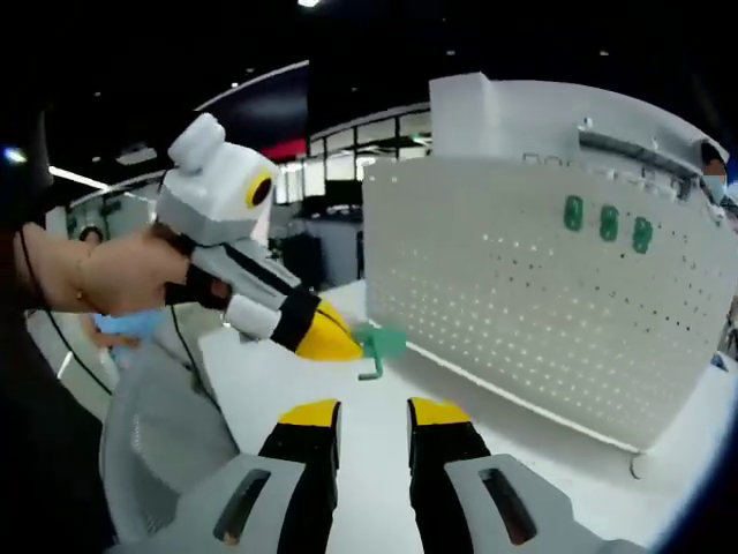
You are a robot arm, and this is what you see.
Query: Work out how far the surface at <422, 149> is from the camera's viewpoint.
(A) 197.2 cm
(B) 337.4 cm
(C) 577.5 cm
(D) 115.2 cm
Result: B
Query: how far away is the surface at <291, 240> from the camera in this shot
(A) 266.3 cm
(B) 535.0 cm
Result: A
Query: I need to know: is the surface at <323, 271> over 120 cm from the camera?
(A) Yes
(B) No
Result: A
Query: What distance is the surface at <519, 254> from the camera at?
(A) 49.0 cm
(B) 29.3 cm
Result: B
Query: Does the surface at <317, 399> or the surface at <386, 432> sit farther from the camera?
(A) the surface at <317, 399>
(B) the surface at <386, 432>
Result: A
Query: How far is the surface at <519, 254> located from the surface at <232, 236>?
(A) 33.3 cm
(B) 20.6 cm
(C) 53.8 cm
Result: A
